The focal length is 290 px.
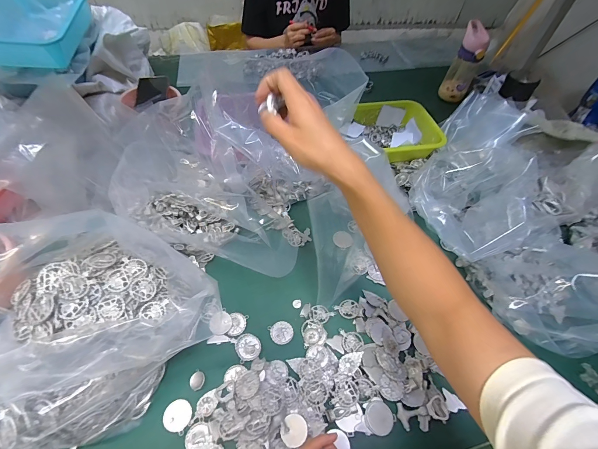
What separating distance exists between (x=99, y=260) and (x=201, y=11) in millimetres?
1852

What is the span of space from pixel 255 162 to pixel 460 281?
0.442 m

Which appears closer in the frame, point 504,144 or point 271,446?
point 271,446

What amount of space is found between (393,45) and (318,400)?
1.200 metres

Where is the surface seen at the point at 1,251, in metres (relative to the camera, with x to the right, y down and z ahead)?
(-0.368, 0.033, 0.353)

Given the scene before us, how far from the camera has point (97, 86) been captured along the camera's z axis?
0.664 m

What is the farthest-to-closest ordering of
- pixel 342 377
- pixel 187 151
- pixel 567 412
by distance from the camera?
pixel 187 151
pixel 342 377
pixel 567 412

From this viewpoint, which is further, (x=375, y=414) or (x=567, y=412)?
(x=375, y=414)

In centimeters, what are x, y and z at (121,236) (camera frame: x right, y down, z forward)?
(-27.9, 1.8, 44.7)

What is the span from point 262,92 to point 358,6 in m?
2.068

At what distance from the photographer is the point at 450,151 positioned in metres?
0.746

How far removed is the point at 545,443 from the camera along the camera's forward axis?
0.683ft

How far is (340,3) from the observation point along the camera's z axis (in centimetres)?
113.0

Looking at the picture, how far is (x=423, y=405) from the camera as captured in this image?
41.0 cm

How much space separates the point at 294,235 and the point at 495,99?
23.45 inches

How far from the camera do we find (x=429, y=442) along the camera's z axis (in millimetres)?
398

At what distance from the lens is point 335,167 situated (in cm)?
27.2

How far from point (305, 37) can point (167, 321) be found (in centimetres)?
101.7

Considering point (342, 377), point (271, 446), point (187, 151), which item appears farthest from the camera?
point (187, 151)

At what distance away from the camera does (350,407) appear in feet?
1.338

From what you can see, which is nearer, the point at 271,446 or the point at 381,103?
the point at 271,446

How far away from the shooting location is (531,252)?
20.10 inches

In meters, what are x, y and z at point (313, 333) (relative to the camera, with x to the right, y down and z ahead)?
(0.024, 0.179, 0.466)
